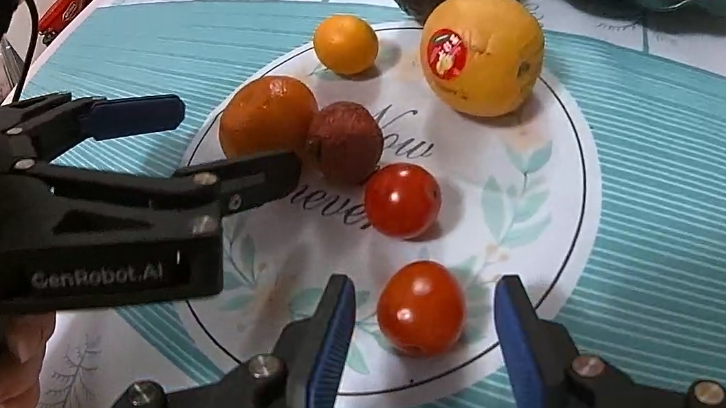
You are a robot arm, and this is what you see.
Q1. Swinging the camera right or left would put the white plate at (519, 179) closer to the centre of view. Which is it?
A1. Right.

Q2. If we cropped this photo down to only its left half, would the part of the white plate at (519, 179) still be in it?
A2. No.

